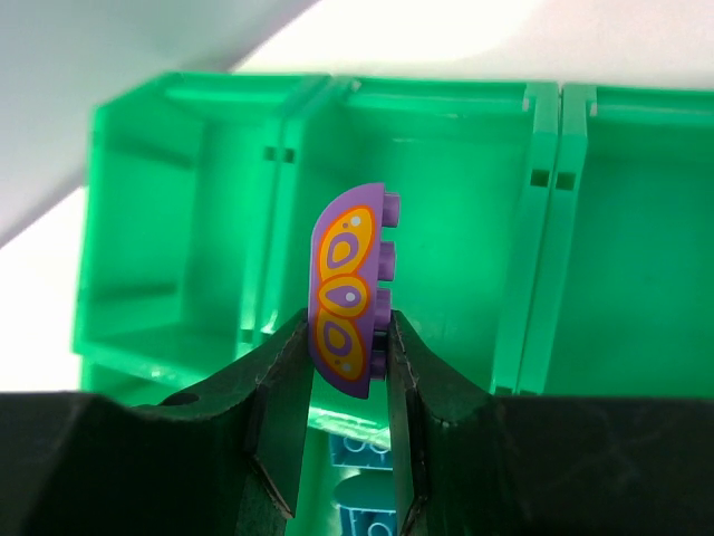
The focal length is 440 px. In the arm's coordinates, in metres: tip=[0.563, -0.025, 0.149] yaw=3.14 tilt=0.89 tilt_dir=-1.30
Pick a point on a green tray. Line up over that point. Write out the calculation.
Green tray: at (145, 223)
Going straight down, the gripper lands at: (350, 320)
Error right in the picture ≈ -0.165 m
Error up in the picture ≈ 0.042 m
Picture right, in the arm's axes = (cos(yaw), sin(yaw)) = (cos(3.14), sin(3.14)) = (-1.000, 0.002)
Picture up, in the arm's axes = (-sin(yaw), cos(yaw)) = (-0.002, -1.000)
Move = error right × picture right + error up × picture up = -0.165 × (-1.000, 0.002) + 0.042 × (-0.002, -1.000) = (0.165, -0.042) m
Goal = tip + move = (0.563, -0.025) + (0.165, -0.042) = (0.728, -0.067) m
Distance to move = √(0.165² + (-0.042)²) = 0.170 m
Lined up to begin with (within 0.02 m)? 0.170 ≥ 0.02, so no
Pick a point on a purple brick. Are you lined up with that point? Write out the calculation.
Purple brick: at (348, 279)
Going straight down, the gripper lands at: (350, 320)
Error right in the picture ≈ 0.008 m
Error up in the picture ≈ 0.015 m
Picture right, in the arm's axes = (cos(yaw), sin(yaw)) = (cos(3.14), sin(3.14)) = (-1.000, 0.002)
Picture up, in the arm's axes = (-sin(yaw), cos(yaw)) = (-0.002, -1.000)
Move = error right × picture right + error up × picture up = 0.008 × (-1.000, 0.002) + 0.015 × (-0.002, -1.000) = (-0.008, -0.015) m
Goal = tip + move = (0.563, -0.025) + (-0.008, -0.015) = (0.555, -0.040) m
Distance to move = √((-0.008)² + (-0.015)²) = 0.017 m
Lined up (within 0.02 m)? 0.017 < 0.02, so yes
